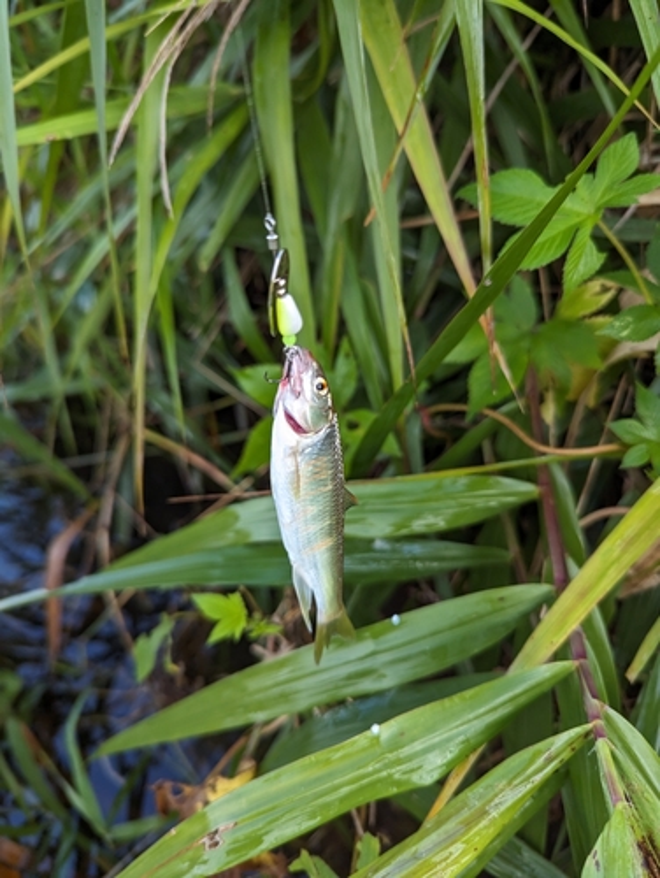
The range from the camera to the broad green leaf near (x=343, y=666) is 36.3 cm.
